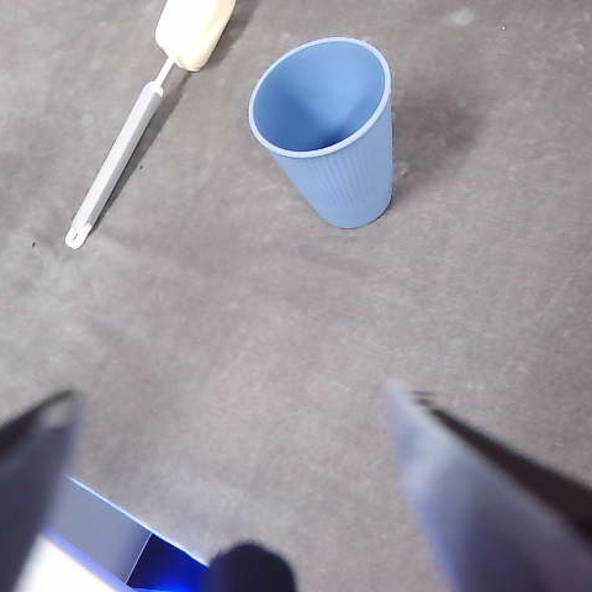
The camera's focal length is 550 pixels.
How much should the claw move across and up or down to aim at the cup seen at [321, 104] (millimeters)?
right 55 / up 56
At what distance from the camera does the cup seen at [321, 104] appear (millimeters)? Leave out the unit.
370
